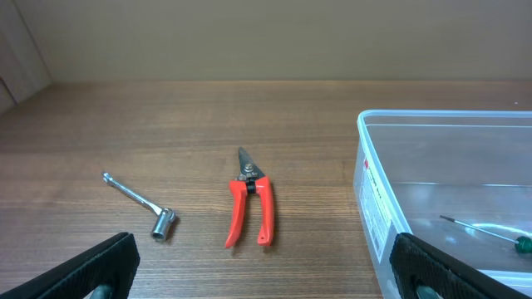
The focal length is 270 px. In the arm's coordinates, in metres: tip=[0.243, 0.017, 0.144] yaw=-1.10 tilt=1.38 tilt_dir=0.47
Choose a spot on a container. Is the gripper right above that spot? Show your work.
Container: pixel (444, 160)
Where the gripper would land: below the picture
Offset right in the picture ~ 0.204 m
Offset up in the picture ~ 0.185 m
Picture right, in the arm's axes = (cos(yaw), sin(yaw)) = (cos(-1.10), sin(-1.10)) = (0.454, -0.891)
Picture up, in the arm's axes = (-sin(yaw), cos(yaw)) = (0.891, 0.454)
Move = offset right * picture right + offset up * picture up = 0.204 * (0.454, -0.891) + 0.185 * (0.891, 0.454) = (0.257, -0.098) m
Target = tip + move = (0.243, 0.017) + (0.257, -0.098) = (0.500, -0.081) m
Length of the move = sqrt(0.257**2 + (-0.098)**2) = 0.275 m
Lined up (within 0.02 m)? 0.275 >= 0.02, so no
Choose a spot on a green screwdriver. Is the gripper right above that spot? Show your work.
Green screwdriver: pixel (519, 243)
Where the gripper would land: below the picture
Offset right in the picture ~ 0.241 m
Offset up in the picture ~ 0.095 m
Picture right, in the arm's axes = (cos(yaw), sin(yaw)) = (cos(-1.10), sin(-1.10)) = (0.454, -0.891)
Picture up, in the arm's axes = (-sin(yaw), cos(yaw)) = (0.891, 0.454)
Move = offset right * picture right + offset up * picture up = 0.241 * (0.454, -0.891) + 0.095 * (0.891, 0.454) = (0.194, -0.172) m
Target = tip + move = (0.243, 0.017) + (0.194, -0.172) = (0.437, -0.155) m
Length of the move = sqrt(0.194**2 + (-0.172)**2) = 0.259 m
Lined up (within 0.02 m)? 0.259 >= 0.02, so no
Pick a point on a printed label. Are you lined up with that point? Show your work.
Printed label: pixel (374, 198)
Where the gripper would land: below the picture
Offset right in the picture ~ 0.087 m
Offset up in the picture ~ 0.097 m
Picture right, in the arm's axes = (cos(yaw), sin(yaw)) = (cos(-1.10), sin(-1.10)) = (0.454, -0.891)
Picture up, in the arm's axes = (-sin(yaw), cos(yaw)) = (0.891, 0.454)
Move = offset right * picture right + offset up * picture up = 0.087 * (0.454, -0.891) + 0.097 * (0.891, 0.454) = (0.126, -0.033) m
Target = tip + move = (0.243, 0.017) + (0.126, -0.033) = (0.369, -0.016) m
Length of the move = sqrt(0.126**2 + (-0.033)**2) = 0.130 m
Lined up (within 0.02 m)? 0.130 >= 0.02, so no
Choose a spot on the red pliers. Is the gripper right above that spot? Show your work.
Red pliers: pixel (252, 183)
Where the gripper would land: below the picture
Offset right in the picture ~ -0.021 m
Offset up in the picture ~ 0.189 m
Picture right, in the arm's axes = (cos(yaw), sin(yaw)) = (cos(-1.10), sin(-1.10)) = (0.454, -0.891)
Picture up, in the arm's axes = (-sin(yaw), cos(yaw)) = (0.891, 0.454)
Move = offset right * picture right + offset up * picture up = -0.021 * (0.454, -0.891) + 0.189 * (0.891, 0.454) = (0.159, 0.105) m
Target = tip + move = (0.243, 0.017) + (0.159, 0.105) = (0.402, 0.122) m
Length of the move = sqrt(0.159**2 + 0.105**2) = 0.191 m
Lined up (within 0.02 m)? 0.191 >= 0.02, so no
